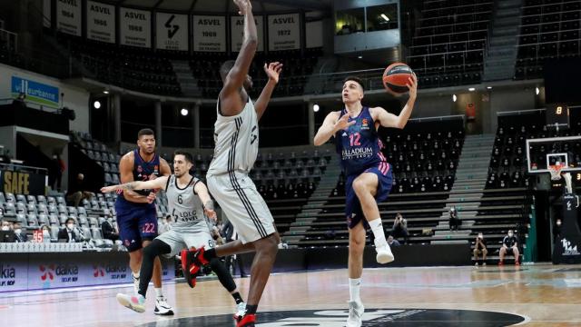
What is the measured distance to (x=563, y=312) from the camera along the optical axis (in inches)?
272

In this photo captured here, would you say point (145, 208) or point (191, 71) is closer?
point (145, 208)

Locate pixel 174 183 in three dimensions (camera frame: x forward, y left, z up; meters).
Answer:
(8.07, 1.21, -0.21)

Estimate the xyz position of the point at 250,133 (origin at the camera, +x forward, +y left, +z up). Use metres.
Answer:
(5.95, 0.31, 0.23)

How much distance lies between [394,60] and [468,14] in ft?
13.5

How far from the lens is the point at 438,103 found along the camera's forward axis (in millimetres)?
36375

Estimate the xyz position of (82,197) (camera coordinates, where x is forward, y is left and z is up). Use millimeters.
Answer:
(24906, 6705, -1096)

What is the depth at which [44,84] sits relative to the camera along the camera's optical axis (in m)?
29.0

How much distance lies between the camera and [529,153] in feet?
87.1

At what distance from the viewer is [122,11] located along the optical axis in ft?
119

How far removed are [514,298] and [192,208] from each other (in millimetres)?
3898

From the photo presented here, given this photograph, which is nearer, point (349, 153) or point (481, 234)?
point (349, 153)

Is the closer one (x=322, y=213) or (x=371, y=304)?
(x=371, y=304)

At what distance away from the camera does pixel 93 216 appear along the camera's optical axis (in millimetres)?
22734

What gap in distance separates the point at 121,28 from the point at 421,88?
1405 centimetres

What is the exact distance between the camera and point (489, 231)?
2784 centimetres

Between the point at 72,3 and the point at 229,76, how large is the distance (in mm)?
30000

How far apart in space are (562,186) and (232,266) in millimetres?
12955

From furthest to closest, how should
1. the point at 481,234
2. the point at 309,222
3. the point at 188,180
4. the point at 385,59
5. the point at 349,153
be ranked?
the point at 385,59, the point at 309,222, the point at 481,234, the point at 188,180, the point at 349,153

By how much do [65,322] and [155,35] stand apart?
30.5 m

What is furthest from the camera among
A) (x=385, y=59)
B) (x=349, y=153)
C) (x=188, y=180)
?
(x=385, y=59)

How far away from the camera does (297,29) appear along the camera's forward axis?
127 ft

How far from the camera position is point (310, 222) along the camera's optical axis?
3125 cm
